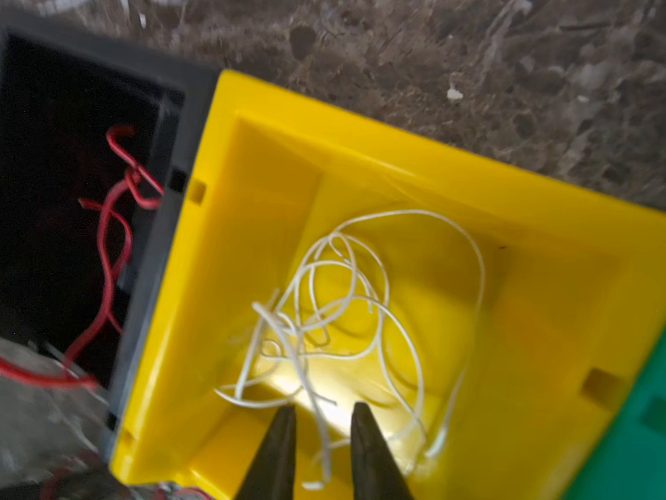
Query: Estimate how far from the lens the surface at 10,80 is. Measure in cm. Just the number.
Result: 12.4
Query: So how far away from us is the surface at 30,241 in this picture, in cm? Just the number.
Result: 15.1
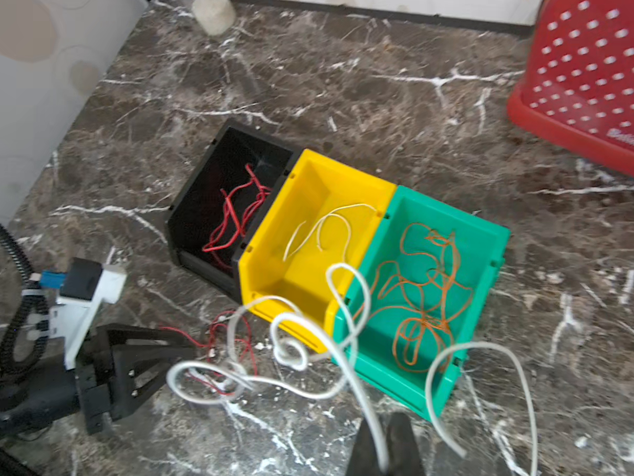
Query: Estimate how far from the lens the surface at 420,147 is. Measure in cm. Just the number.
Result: 44.9
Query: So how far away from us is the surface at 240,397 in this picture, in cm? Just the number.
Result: 43.3
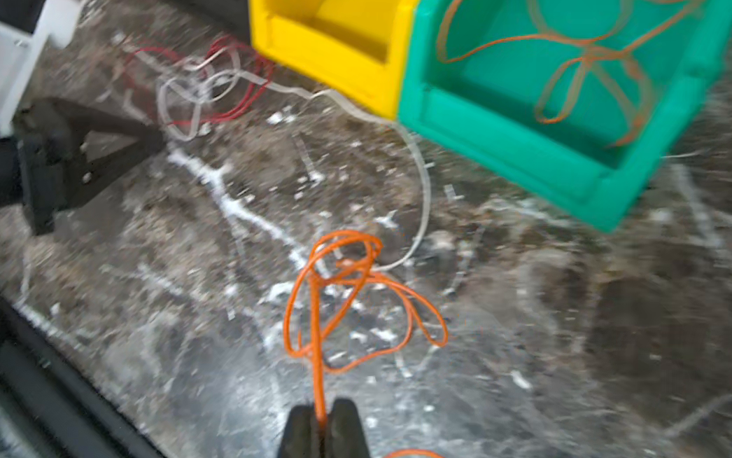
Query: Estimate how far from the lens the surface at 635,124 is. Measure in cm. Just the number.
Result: 25.9
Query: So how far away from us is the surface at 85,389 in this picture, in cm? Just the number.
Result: 34.4
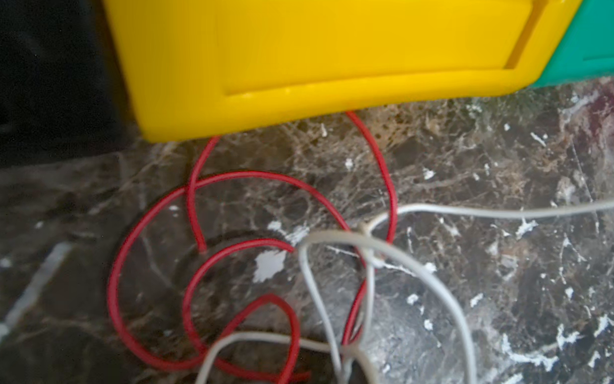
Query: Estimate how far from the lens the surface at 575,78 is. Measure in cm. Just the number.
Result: 11.4
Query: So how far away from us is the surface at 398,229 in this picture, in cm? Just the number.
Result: 11.6
